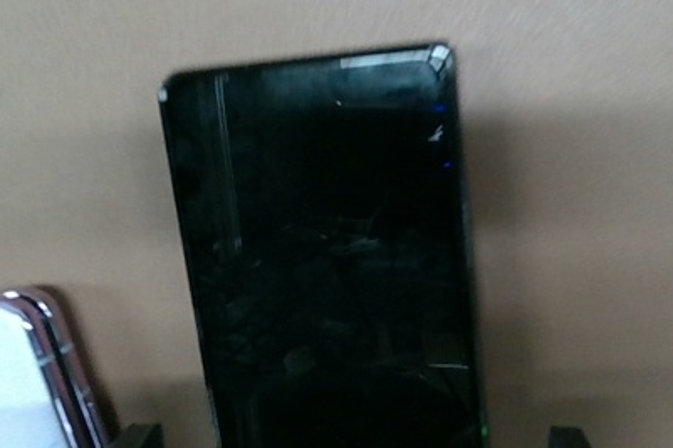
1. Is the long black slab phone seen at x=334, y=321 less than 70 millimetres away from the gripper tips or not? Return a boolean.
True
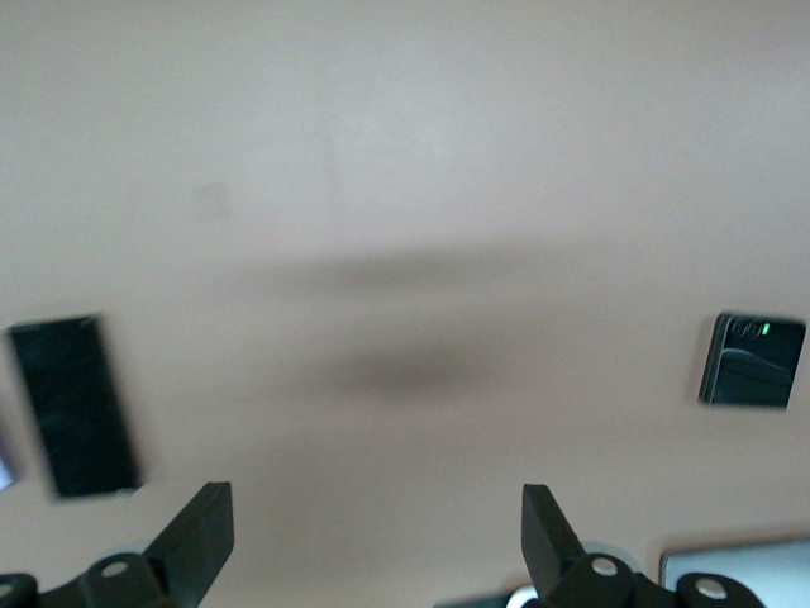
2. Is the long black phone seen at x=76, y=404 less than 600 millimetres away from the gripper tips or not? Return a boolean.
True
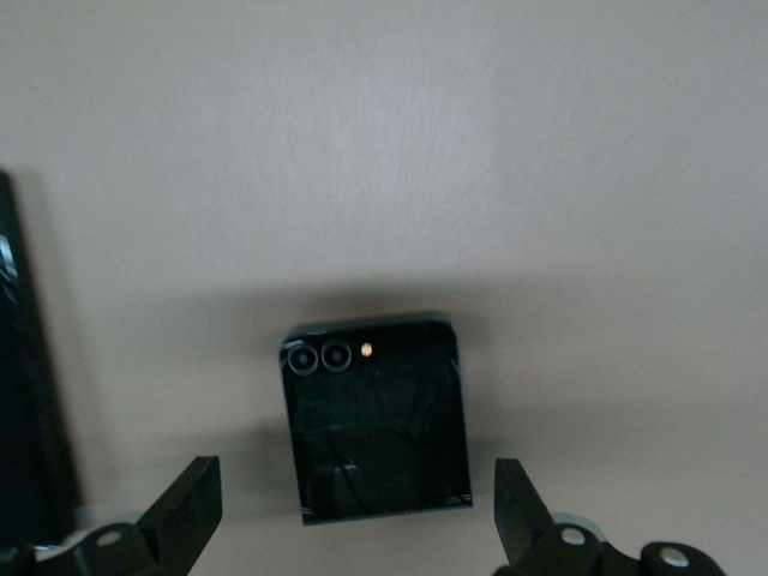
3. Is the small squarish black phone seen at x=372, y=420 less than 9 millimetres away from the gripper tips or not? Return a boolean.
False
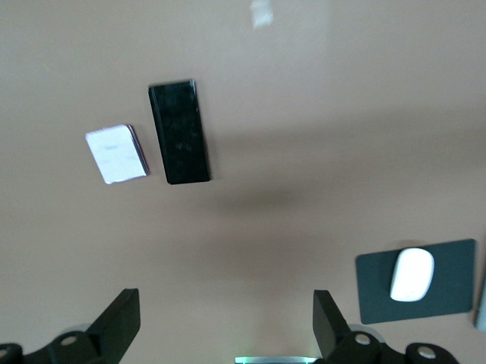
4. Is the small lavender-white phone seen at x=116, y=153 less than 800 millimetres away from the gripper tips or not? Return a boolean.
True
